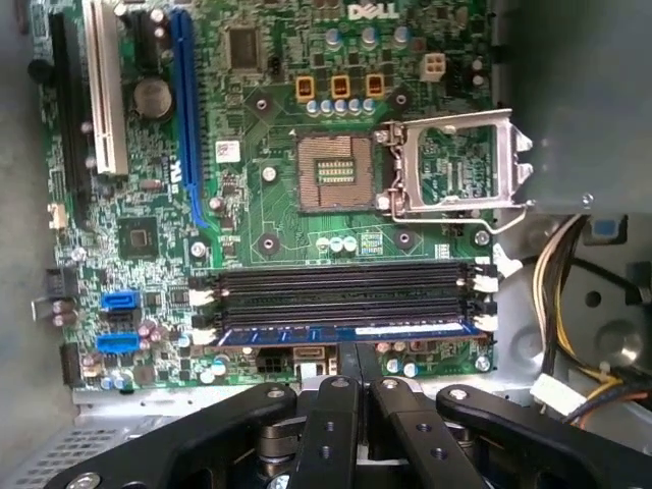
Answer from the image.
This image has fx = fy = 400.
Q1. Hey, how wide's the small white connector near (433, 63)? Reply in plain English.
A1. 1.3 cm wide.

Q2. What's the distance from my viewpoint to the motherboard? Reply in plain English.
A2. It's 22.2 cm away.

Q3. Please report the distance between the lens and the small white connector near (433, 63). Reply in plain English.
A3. Approximately 20.1 cm.

